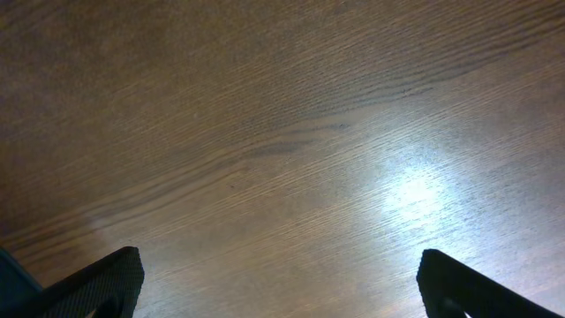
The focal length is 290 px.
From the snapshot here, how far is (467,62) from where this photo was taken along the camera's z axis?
0.789 ft

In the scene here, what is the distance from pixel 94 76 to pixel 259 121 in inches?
5.30

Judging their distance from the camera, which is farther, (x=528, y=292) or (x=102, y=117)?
(x=528, y=292)

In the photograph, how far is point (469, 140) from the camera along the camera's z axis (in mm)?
265

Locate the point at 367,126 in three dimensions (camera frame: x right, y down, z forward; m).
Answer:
(0.078, -0.028, 0.254)

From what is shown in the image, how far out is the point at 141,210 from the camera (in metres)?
0.267

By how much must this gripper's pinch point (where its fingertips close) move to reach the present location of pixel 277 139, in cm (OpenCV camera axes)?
(-0.2, -5.1, 15.7)

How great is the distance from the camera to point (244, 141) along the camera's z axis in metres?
0.251

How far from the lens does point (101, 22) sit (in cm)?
21.3

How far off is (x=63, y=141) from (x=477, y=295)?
0.292 meters

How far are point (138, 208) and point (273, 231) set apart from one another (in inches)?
5.09

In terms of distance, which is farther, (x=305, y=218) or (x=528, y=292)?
(x=528, y=292)

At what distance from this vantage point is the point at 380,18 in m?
0.225

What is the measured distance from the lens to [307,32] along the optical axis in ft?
0.737

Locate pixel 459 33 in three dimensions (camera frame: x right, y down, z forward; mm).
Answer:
(147, -102, 232)

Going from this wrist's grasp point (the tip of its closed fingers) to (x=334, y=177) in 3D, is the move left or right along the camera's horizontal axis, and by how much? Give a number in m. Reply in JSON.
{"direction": "right", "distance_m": 0.051}

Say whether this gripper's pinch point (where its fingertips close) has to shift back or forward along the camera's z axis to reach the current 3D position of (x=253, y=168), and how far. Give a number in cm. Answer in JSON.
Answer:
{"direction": "forward", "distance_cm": 16.5}

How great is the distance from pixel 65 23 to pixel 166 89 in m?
0.084

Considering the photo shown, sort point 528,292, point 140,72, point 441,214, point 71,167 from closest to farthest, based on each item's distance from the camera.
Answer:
point 140,72 < point 71,167 < point 441,214 < point 528,292

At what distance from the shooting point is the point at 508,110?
0.846ft

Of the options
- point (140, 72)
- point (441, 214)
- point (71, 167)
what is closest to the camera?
point (140, 72)

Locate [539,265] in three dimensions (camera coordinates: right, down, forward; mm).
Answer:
(296, 122, 324)

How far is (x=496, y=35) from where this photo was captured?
235 mm

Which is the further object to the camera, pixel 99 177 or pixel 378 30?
pixel 99 177

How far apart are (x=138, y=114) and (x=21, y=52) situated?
0.303ft

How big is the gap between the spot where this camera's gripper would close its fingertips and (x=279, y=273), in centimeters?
22.5

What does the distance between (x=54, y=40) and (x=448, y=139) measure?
0.337 m
